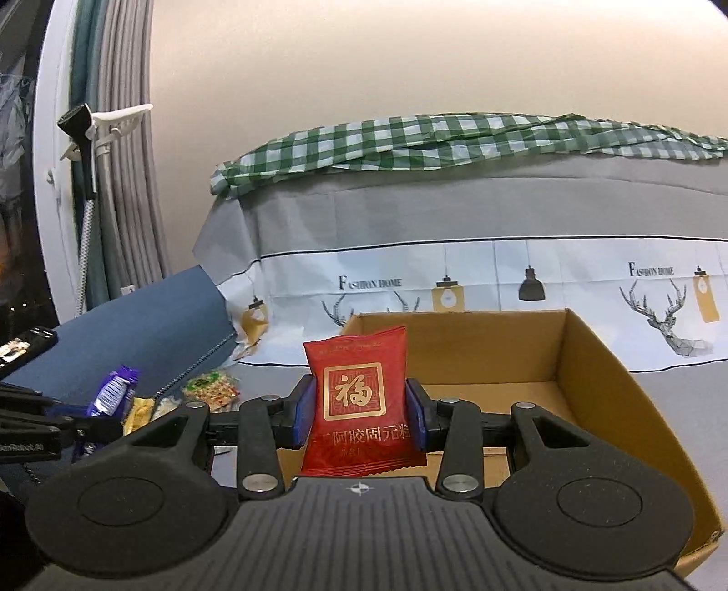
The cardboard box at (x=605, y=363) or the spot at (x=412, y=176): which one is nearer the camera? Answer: Looking at the cardboard box at (x=605, y=363) and the spot at (x=412, y=176), what sits nearer the lens is the cardboard box at (x=605, y=363).
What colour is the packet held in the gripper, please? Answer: The packet held in the gripper is red.
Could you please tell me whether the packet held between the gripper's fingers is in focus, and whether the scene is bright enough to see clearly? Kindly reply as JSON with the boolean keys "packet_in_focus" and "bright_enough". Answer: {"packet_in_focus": true, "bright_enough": true}
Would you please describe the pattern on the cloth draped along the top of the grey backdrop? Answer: Green and white checks
